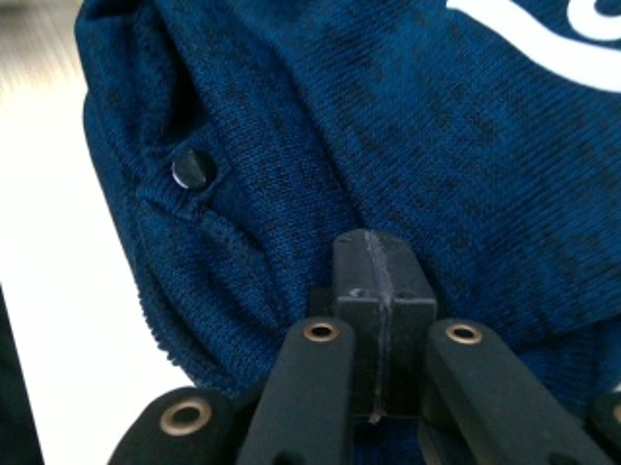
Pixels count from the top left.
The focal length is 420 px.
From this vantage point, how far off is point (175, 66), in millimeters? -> 172mm
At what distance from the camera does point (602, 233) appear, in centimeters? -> 11.3cm
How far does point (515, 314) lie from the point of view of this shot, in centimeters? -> 10.0cm
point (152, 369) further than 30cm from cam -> No
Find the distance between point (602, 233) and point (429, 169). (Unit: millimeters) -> 50mm
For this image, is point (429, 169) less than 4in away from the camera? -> No
